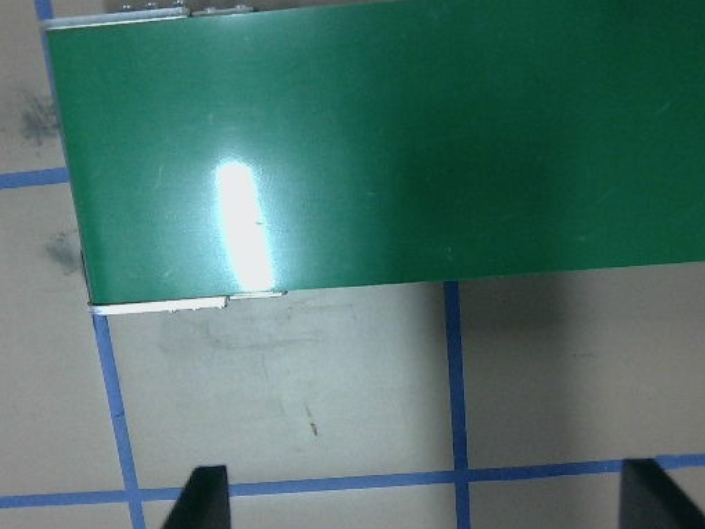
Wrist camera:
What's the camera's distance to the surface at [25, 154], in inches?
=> It's 16.7 inches away.
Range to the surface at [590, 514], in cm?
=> About 46.6 centimeters.
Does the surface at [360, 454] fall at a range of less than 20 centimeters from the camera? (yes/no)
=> No.
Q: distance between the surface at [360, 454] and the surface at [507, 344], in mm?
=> About 132 millimeters.
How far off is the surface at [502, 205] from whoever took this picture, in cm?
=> Its depth is about 34.8 centimeters.
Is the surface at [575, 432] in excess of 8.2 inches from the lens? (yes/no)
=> Yes.
